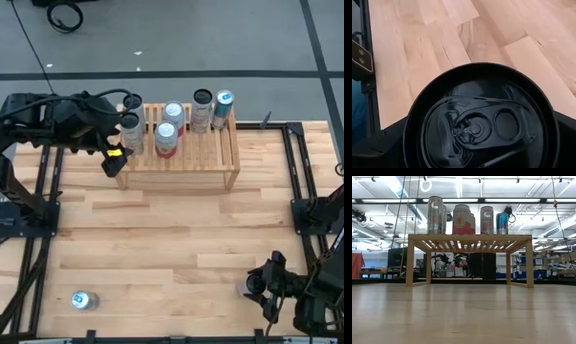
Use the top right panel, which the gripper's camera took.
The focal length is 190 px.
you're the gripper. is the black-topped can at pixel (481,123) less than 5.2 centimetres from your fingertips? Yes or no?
Yes.
